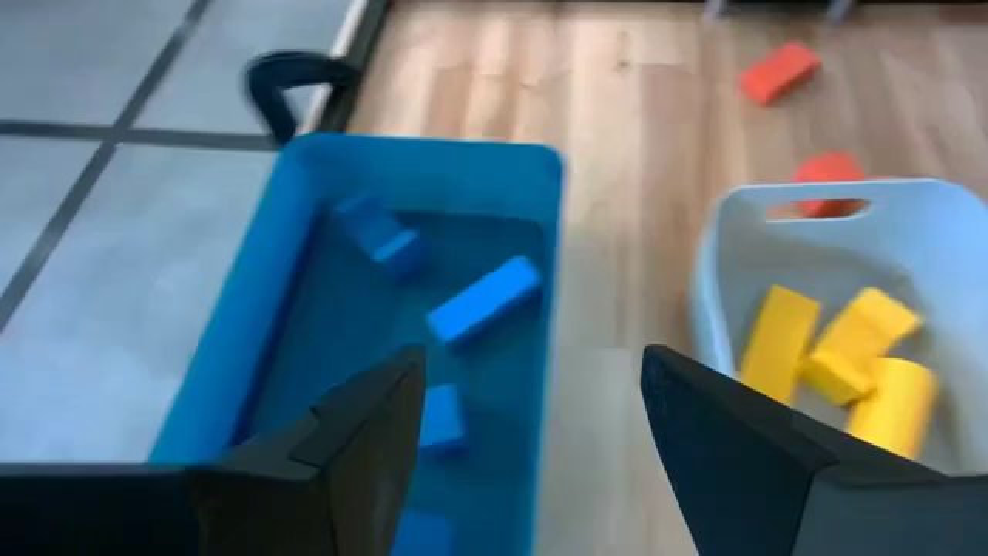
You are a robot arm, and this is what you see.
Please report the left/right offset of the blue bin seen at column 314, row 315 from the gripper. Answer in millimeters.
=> 136 mm left
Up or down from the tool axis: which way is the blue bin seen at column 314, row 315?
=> down
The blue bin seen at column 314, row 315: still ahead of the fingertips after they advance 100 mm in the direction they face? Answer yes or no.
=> yes
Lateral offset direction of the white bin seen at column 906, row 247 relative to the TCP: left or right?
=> right
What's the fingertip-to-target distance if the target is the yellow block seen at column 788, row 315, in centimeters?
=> approximately 25.0 cm
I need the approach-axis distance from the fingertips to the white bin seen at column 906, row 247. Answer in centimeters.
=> approximately 18.7 cm
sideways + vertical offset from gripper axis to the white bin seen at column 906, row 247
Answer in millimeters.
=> 232 mm right, 25 mm down
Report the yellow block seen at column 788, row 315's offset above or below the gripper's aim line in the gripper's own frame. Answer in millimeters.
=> 65 mm down
